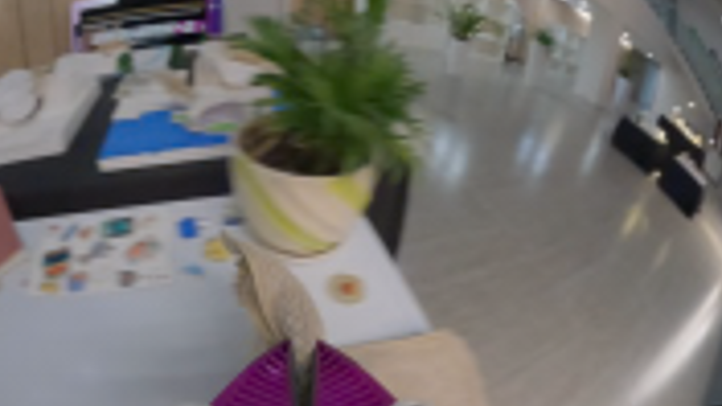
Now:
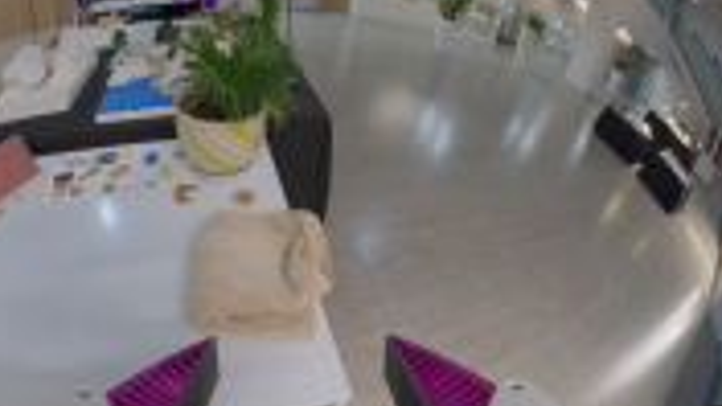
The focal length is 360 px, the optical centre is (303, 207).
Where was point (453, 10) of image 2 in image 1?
[465, 30]
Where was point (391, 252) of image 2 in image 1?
[446, 299]
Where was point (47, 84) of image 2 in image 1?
[36, 118]
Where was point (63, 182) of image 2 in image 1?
[57, 265]
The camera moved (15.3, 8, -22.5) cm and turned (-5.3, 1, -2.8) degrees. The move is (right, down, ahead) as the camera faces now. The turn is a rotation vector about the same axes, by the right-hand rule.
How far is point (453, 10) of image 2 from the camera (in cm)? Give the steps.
Match in image 1: (465, 30)
Lens distortion: too large to triangulate
Depth: about 421.5 cm
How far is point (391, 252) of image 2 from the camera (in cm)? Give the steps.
Match in image 1: (446, 299)
Lens distortion: too large to triangulate
Depth: about 176.4 cm
